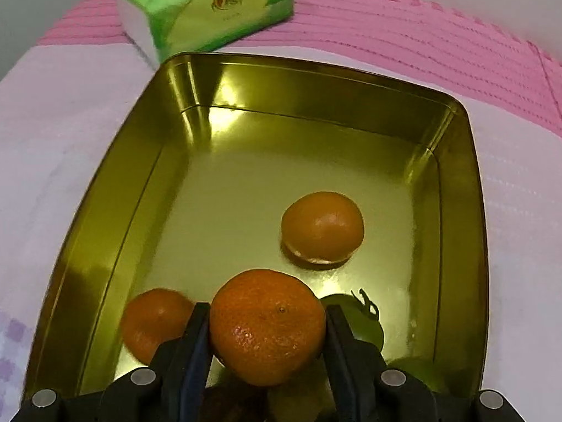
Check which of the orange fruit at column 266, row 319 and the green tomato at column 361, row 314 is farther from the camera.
the green tomato

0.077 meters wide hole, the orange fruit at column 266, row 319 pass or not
yes

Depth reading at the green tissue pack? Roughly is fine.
approx. 0.20 meters

